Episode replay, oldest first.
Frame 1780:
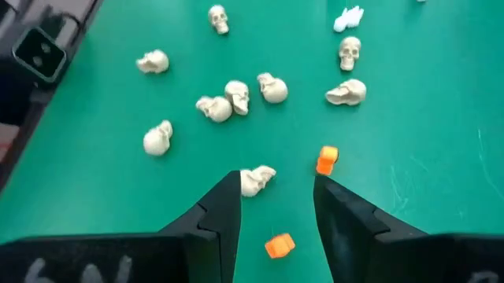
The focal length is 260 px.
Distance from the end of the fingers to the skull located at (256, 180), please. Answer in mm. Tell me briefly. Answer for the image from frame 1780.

Something like 90 mm.

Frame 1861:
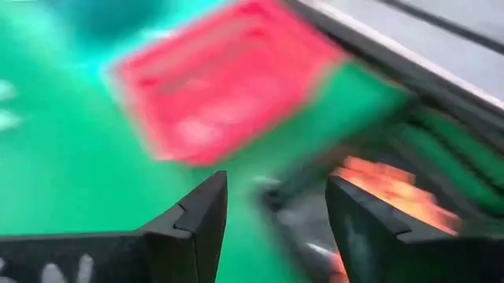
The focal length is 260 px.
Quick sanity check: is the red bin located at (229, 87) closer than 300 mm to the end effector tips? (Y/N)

Y

